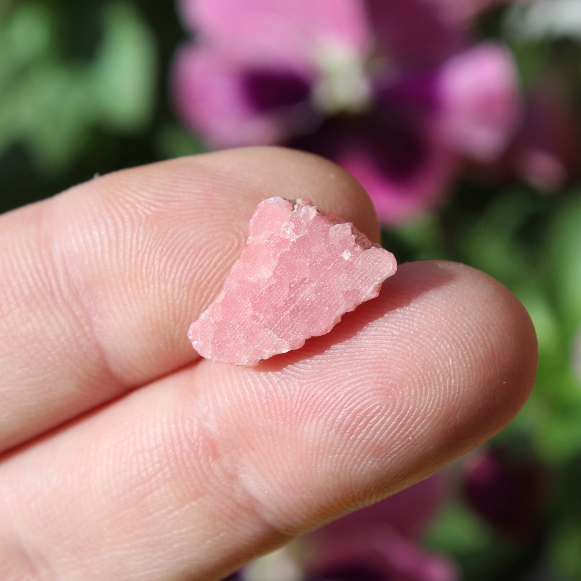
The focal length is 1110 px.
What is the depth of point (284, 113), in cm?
16.8
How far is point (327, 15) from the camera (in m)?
0.163
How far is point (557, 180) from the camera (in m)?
0.169
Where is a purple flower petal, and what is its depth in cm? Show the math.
Location: (237, 99)
Opposite edges: (173, 81), (310, 120)
Apparent span = sqrt((310 - 173)^2 + (120 - 81)^2) = 142 px
True span ≈ 2.1 cm
Depth = focal length * true span / apparent span = 1110 * 2.1 / 142 = 16.4 cm
